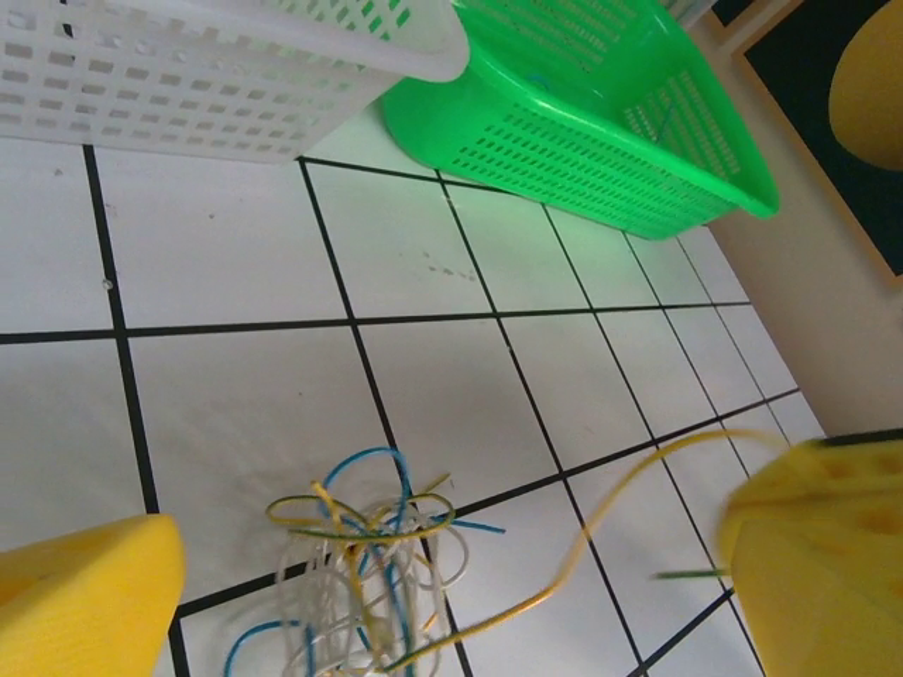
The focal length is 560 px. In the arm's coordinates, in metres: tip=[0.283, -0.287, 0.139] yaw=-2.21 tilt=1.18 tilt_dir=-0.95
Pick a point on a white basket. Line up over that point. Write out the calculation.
White basket: at (215, 78)
Where the gripper would land: (220, 633)
Error right in the image ≈ -0.063 m
Error up in the image ≈ 0.164 m
Image right, in the arm's axes = (cos(yaw), sin(yaw)) = (cos(-2.21), sin(-2.21)) = (-0.597, -0.803)
Image up, in the arm's axes = (-sin(yaw), cos(yaw)) = (0.803, -0.597)
Move = error right · image right + error up · image up = -0.063 · (-0.597, -0.803) + 0.164 · (0.803, -0.597) = (0.169, -0.047) m
Target = tip + move = (0.283, -0.287) + (0.169, -0.047) = (0.452, -0.334) m
Length of the move = √(0.169² + (-0.047)²) = 0.175 m
Lined up to begin with (within 0.02 m)? 0.175 ≥ 0.02, so no
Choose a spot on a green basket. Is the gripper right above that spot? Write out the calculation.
Green basket: at (600, 134)
Where the gripper would land: (220, 633)
Error right in the image ≈ 0.120 m
Error up in the image ≈ 0.247 m
Image right, in the arm's axes = (cos(yaw), sin(yaw)) = (cos(-2.21), sin(-2.21)) = (-0.597, -0.803)
Image up, in the arm's axes = (-sin(yaw), cos(yaw)) = (0.803, -0.597)
Move = error right · image right + error up · image up = 0.120 · (-0.597, -0.803) + 0.247 · (0.803, -0.597) = (0.127, -0.244) m
Target = tip + move = (0.283, -0.287) + (0.127, -0.244) = (0.410, -0.531) m
Length of the move = √(0.127² + (-0.244)²) = 0.275 m
Lined up (within 0.02 m)? 0.275 ≥ 0.02, so no
